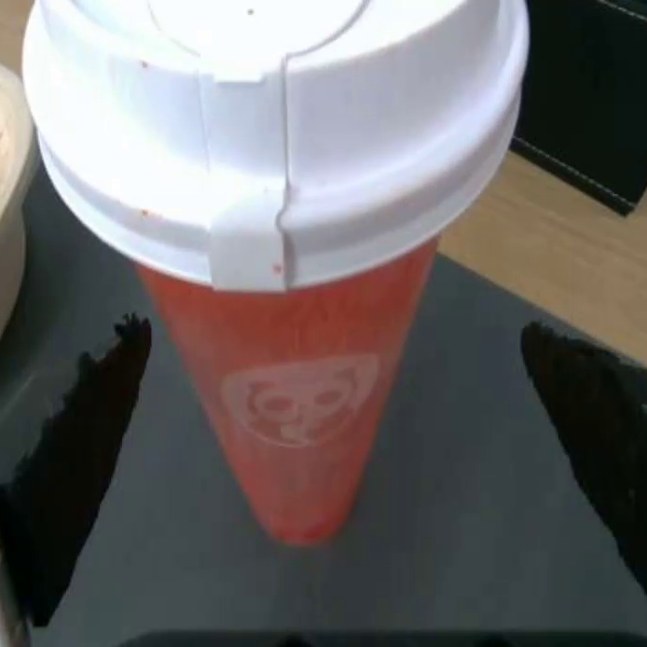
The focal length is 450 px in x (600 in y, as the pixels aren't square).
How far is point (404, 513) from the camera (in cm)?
21.5
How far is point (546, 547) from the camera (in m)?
0.208
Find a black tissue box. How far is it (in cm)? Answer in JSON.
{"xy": [623, 71], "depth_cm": 25.9}
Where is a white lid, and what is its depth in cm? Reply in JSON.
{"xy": [253, 145], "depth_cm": 5.7}
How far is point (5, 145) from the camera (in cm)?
25.1
